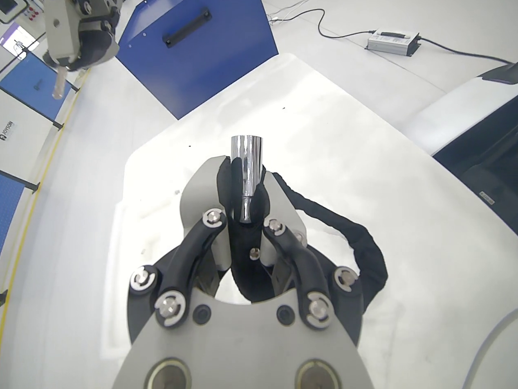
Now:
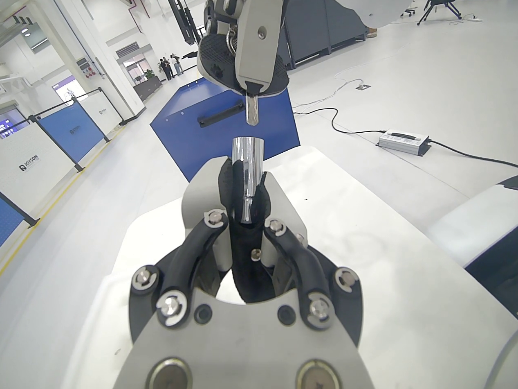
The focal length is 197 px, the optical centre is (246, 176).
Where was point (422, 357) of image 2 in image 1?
[375, 213]
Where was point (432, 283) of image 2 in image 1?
[388, 159]
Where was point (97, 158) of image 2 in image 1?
[73, 111]
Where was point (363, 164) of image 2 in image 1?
[350, 72]
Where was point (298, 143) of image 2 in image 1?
[276, 52]
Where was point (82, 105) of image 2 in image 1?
[36, 54]
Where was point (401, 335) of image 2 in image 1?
[359, 200]
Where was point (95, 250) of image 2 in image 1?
[103, 198]
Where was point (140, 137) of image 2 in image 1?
[110, 78]
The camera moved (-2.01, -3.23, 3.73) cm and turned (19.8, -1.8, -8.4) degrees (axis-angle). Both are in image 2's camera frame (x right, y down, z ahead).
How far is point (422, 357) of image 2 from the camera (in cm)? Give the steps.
Match in image 1: (375, 213)
Lens distortion: too large to triangulate
Depth by eye ~ 18.3 cm
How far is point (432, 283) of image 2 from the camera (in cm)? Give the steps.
Match in image 1: (388, 159)
Lens distortion: too large to triangulate
Depth by eye ~ 23.0 cm
